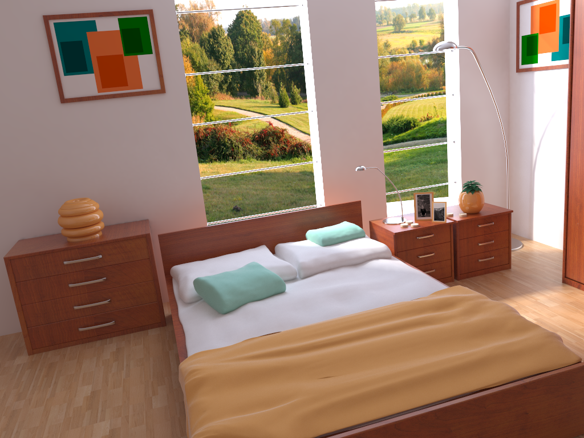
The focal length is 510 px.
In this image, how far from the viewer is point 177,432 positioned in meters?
2.17

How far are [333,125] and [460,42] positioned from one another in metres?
1.20

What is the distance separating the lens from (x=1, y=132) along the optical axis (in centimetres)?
310

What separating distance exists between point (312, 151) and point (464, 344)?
2.19 meters

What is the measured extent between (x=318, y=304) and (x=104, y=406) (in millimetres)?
1140

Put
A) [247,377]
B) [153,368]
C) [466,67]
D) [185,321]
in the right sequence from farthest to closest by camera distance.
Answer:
[466,67], [153,368], [185,321], [247,377]

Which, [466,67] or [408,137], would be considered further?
[408,137]

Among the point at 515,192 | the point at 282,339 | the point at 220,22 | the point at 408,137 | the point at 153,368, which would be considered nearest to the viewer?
the point at 282,339

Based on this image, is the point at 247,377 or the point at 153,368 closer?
the point at 247,377

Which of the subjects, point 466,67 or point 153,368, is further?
point 466,67

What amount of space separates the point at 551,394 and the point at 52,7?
3.28 metres

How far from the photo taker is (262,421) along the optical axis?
5.42 feet

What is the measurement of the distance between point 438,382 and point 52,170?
8.72 feet

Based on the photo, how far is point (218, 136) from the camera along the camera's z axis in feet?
18.2

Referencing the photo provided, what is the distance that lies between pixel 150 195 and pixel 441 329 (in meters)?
2.16

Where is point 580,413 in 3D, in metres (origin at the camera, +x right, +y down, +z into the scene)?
(1.08, 0.73, 1.89)

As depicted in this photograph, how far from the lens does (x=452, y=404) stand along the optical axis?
170cm

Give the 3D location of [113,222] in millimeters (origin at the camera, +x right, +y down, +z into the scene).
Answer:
(-1203, 21, 3403)

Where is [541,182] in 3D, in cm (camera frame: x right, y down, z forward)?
(193, -29, 392)

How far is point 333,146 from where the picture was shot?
3.75 meters

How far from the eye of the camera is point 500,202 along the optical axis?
429 centimetres

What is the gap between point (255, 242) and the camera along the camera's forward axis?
346 centimetres

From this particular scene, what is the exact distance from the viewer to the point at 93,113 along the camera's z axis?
323 cm
